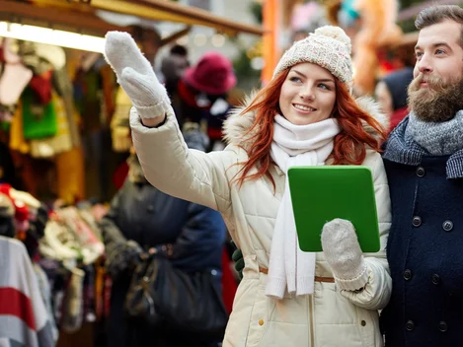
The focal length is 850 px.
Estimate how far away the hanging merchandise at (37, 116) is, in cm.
608.2
